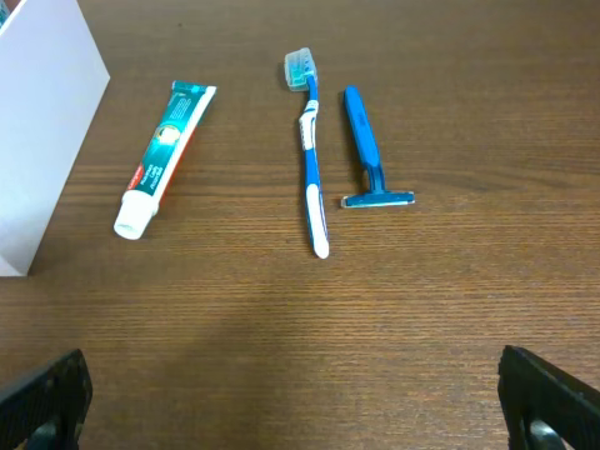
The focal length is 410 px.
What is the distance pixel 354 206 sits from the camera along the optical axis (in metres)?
0.256

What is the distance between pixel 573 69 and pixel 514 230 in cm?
18.8

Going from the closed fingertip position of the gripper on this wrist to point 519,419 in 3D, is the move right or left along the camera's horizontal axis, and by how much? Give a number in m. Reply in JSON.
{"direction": "right", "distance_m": 0.051}

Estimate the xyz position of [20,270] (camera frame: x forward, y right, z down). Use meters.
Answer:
(0.225, -0.161, 0.026)

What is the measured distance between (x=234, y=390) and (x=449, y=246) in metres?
0.144

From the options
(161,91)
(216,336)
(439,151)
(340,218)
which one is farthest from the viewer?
(161,91)

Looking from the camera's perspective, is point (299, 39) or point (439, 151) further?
point (299, 39)

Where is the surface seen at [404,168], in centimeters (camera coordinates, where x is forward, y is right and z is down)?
(27.7, 7.0, -3.8)

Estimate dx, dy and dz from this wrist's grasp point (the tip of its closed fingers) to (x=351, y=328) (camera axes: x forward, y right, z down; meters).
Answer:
(0.117, 0.031, 0.019)

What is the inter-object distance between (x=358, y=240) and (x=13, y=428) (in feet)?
0.643

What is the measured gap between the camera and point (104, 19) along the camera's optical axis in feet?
1.309

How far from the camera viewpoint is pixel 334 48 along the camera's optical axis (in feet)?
1.189

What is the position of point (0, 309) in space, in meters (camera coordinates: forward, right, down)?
(0.218, -0.167, 0.047)

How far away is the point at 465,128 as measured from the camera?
30.0 cm

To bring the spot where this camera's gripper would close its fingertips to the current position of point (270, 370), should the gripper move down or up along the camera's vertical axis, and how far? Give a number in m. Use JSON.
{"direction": "down", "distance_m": 0.037}

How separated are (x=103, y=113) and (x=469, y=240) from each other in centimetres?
28.3

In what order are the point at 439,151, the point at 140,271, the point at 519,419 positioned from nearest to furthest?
the point at 519,419
the point at 140,271
the point at 439,151

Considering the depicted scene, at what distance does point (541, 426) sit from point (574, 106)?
12.14 inches

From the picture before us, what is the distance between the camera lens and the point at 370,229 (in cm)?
24.8

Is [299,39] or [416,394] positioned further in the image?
[299,39]

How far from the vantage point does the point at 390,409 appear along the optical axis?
189 millimetres

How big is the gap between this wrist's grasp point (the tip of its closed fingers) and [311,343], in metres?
0.116

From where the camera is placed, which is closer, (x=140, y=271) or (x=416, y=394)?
(x=416, y=394)

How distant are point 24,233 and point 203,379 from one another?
0.445 ft

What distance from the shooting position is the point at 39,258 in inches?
9.30

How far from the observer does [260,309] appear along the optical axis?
21.8 cm

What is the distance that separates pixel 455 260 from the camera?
235 mm
